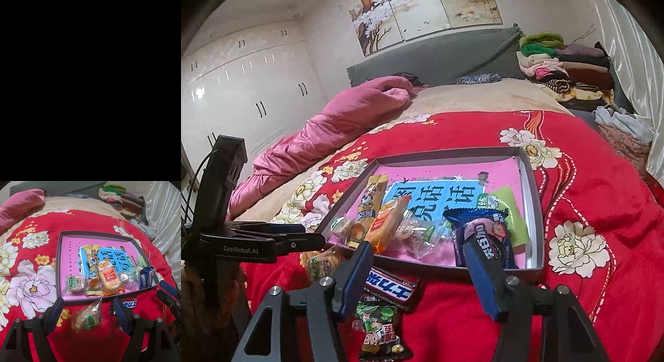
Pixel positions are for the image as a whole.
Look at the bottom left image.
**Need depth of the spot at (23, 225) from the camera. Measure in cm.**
Depth: 29.1 cm.

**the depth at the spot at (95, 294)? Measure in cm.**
I'd estimate 17.8 cm.

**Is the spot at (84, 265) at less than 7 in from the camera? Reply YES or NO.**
NO

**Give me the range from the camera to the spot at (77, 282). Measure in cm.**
It's roughly 16.8 cm from the lens.

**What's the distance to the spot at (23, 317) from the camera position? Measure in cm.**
Close to 12.0 cm.

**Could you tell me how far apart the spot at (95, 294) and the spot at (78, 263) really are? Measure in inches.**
My estimate is 3.7 in.

